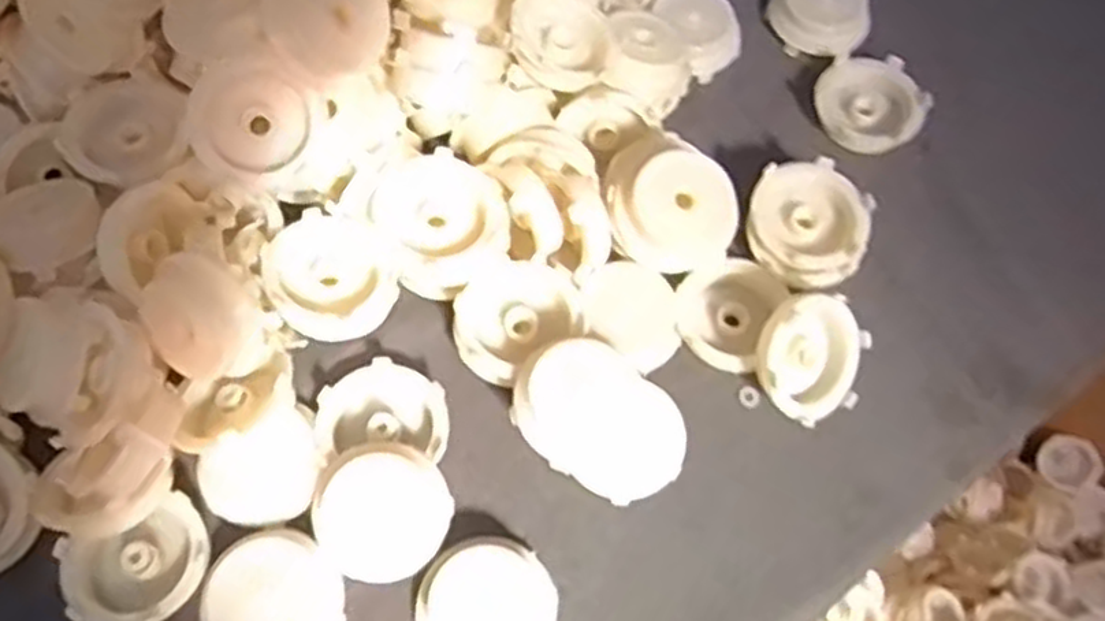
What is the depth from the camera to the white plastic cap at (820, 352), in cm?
39.8
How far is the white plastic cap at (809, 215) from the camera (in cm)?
43.3
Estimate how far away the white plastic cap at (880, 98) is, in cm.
47.1
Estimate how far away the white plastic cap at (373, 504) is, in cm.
37.4
